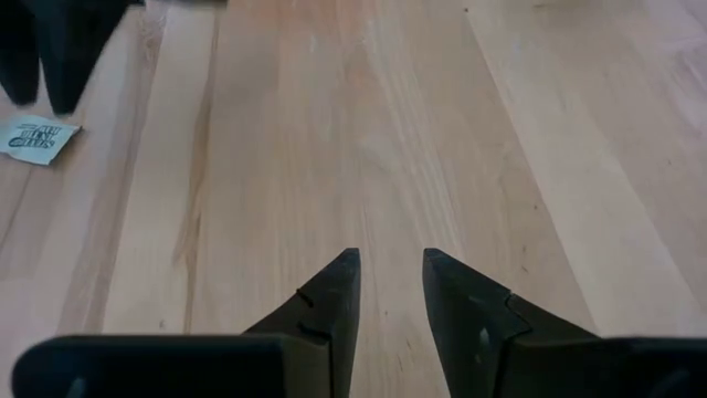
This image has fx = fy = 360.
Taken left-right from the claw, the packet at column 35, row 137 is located 23 cm left.
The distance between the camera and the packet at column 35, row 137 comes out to 24 cm.
